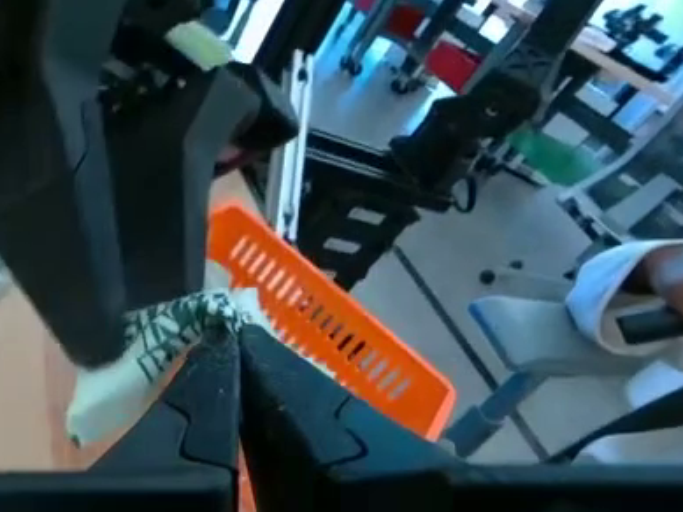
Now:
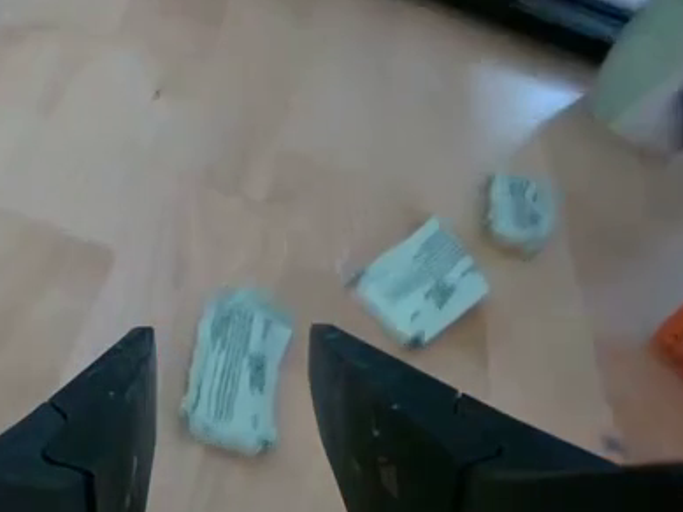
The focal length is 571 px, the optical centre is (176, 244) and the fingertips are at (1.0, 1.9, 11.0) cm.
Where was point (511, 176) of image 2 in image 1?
out of view
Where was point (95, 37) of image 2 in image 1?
out of view
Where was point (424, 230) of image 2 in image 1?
out of view
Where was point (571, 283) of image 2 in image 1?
[31, 314]
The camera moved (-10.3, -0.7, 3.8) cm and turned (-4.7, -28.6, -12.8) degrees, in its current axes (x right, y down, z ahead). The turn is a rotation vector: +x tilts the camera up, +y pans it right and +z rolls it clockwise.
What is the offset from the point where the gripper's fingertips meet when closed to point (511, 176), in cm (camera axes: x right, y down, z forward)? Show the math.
Same point in image 1: out of view, so can't triangulate
Depth ≈ 26.8 cm
Right of the camera ≈ 15.9 cm
Down from the camera ≈ -3.2 cm
From the fingertips = (right, down, depth) − fingertips = (15.9, -3.2, 26.8) − (1.0, 1.9, 11.0) = (14.9, -5.1, 15.8) cm
Between the fingers? no
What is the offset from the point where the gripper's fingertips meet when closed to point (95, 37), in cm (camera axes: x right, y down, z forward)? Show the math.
Same point in image 1: out of view, so can't triangulate
Depth ≈ 27.3 cm
Right of the camera = (x − centre x) × depth ÷ focal length = (95 − 176) × 27.3 ÷ 571 = -3.9 cm
Down from the camera = (y − centre y) × depth ÷ focal length = (37 − 244) × 27.3 ÷ 571 = -9.9 cm
From the fingertips = (right, down, depth) − fingertips = (-3.9, -9.9, 27.3) − (1.0, 1.9, 11.0) = (-4.9, -11.8, 16.3) cm
Between the fingers? no
